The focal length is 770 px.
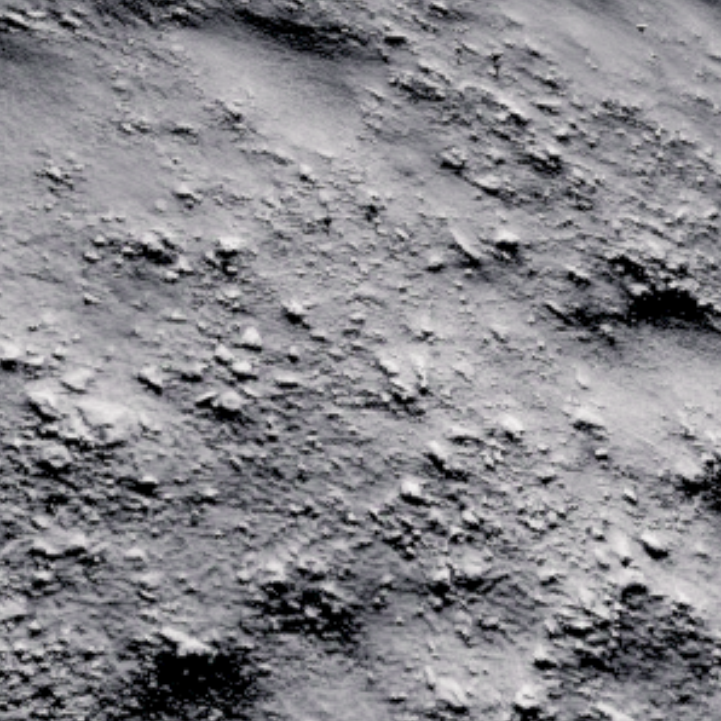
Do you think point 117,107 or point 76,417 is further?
point 117,107

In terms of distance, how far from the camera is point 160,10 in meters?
3.54

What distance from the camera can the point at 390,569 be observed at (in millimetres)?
2326

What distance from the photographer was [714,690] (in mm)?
2481

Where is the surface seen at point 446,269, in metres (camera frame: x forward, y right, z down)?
(3.25, 0.36, -0.37)

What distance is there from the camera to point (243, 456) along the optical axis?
2.38 meters

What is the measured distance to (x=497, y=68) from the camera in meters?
4.40

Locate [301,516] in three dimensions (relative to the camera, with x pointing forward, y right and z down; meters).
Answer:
(2.32, -0.18, 0.47)

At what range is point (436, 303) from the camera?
3104 millimetres

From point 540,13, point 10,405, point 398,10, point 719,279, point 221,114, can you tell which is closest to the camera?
point 10,405

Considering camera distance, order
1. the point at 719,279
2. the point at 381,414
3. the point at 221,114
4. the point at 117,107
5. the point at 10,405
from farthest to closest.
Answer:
the point at 719,279 → the point at 221,114 → the point at 117,107 → the point at 381,414 → the point at 10,405

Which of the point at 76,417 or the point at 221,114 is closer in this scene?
the point at 76,417

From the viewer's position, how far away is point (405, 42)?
4.19 meters

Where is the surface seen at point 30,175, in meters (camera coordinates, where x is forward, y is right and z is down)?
(2.72, -1.13, -0.63)

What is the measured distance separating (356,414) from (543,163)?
6.80 feet

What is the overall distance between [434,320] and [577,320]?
2.40 ft

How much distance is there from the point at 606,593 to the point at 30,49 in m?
2.94

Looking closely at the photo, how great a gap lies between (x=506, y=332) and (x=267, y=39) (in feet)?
5.99

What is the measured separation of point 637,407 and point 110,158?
7.49 feet

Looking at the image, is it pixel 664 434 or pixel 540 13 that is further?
pixel 540 13

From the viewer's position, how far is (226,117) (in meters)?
3.28

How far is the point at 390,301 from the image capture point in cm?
302

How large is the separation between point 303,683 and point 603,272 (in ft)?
7.98
